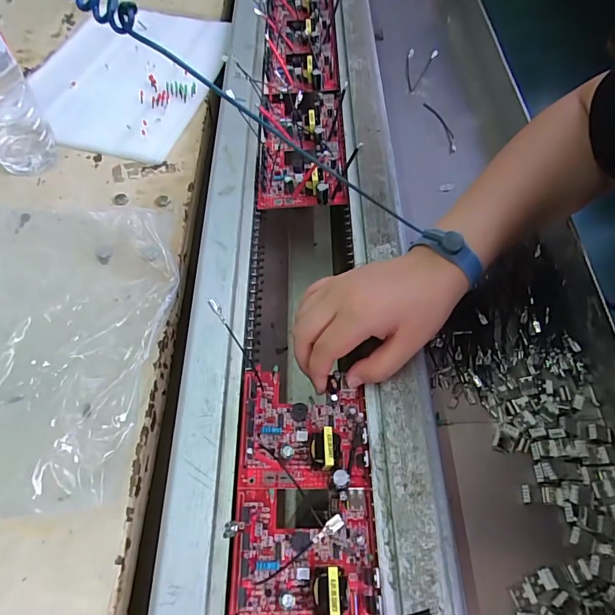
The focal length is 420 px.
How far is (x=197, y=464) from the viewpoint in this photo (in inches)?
12.04

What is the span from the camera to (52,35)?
59.9 centimetres

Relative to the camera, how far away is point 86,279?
40.7 cm

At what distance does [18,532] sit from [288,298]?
32.6cm

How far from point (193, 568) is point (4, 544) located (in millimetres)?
137

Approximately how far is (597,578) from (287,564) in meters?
0.218

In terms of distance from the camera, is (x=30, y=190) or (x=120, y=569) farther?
(x=30, y=190)

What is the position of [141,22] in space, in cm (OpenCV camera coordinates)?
(-23.6, -40.6, 60.2)

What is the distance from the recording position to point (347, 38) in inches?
21.84

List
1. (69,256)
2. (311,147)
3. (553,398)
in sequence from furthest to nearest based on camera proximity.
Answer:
(311,147) → (69,256) → (553,398)

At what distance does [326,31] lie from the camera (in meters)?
0.573

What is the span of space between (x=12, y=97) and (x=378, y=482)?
496 mm

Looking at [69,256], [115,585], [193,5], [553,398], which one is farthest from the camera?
[193,5]

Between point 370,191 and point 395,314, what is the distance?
0.554ft

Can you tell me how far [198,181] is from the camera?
49.3cm

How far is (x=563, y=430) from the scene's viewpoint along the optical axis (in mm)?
343

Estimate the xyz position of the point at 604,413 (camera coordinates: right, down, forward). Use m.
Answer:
(0.251, 0.090, 0.358)

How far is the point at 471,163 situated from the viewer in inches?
20.81

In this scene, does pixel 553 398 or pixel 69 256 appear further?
pixel 69 256

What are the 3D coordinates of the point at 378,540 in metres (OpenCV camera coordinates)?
(0.048, 0.155, 0.282)

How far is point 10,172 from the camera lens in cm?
46.6

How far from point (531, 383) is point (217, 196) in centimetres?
34.6

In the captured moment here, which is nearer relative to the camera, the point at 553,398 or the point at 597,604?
the point at 597,604
